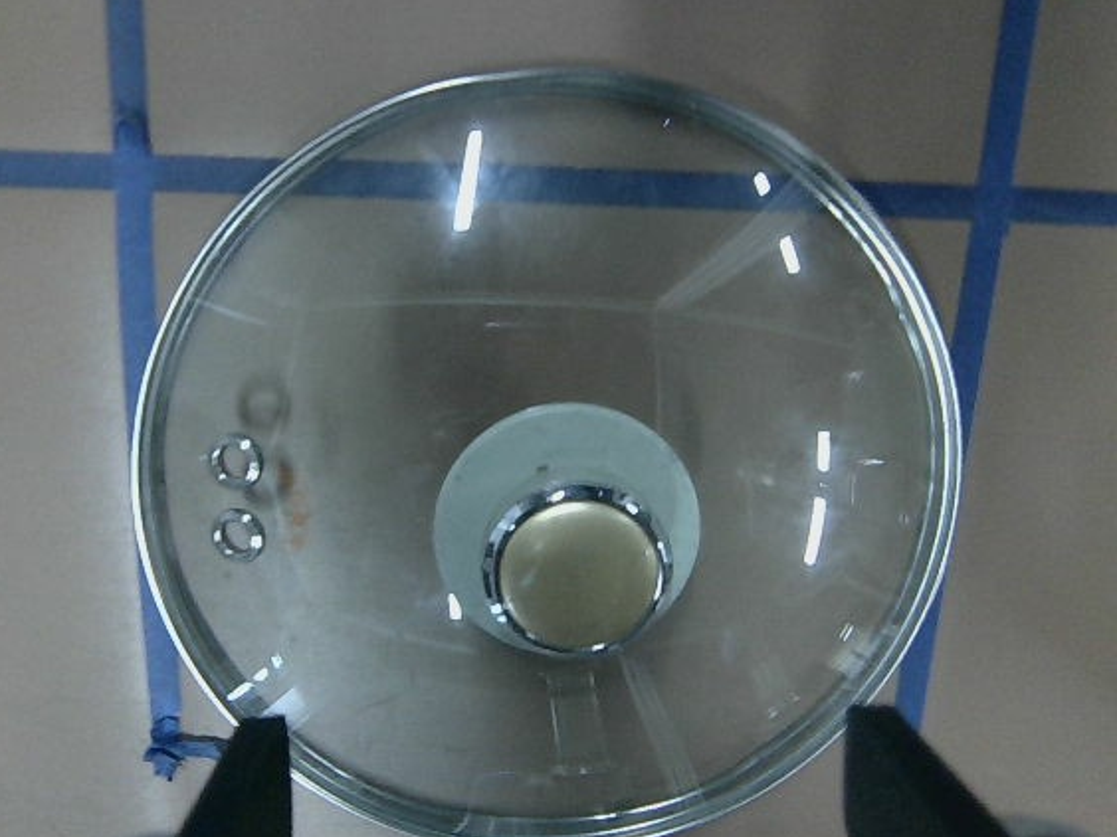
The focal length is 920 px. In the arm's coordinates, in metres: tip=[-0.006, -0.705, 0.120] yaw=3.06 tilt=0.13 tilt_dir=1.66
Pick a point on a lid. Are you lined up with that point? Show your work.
Lid: pixel (547, 428)
Where the gripper would land: (537, 602)
Gap right in the picture ≈ 0.004 m
Gap up in the picture ≈ 0.035 m
Picture right, in the arm's axes = (cos(yaw), sin(yaw)) = (cos(3.06), sin(3.06)) = (-0.997, 0.082)
Picture up, in the arm's axes = (-sin(yaw), cos(yaw)) = (-0.082, -0.997)
Move = gap right × picture right + gap up × picture up = 0.004 × (-0.997, 0.082) + 0.035 × (-0.082, -0.997) = (-0.007, -0.035) m
Target = tip + move = (-0.006, -0.705) + (-0.007, -0.035) = (-0.013, -0.740) m
Distance to move = √((-0.007)² + (-0.035)²) = 0.036 m
Lined up (within 0.02 m)? 0.036 ≥ 0.02, so no
